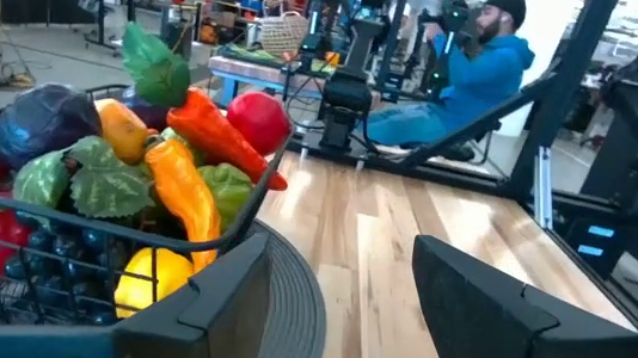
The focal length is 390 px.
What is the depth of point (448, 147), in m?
0.711
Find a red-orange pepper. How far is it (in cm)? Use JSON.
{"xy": [196, 121], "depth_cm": 30.9}
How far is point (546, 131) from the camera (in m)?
0.675
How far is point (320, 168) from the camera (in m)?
0.677
